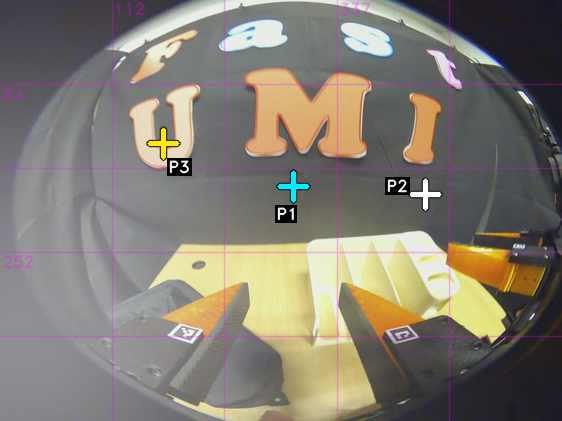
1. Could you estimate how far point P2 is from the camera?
Depth: 566 millimetres.
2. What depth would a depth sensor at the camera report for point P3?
532 millimetres.
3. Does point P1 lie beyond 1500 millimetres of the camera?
Nope
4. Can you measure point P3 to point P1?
It's about 501 millimetres.
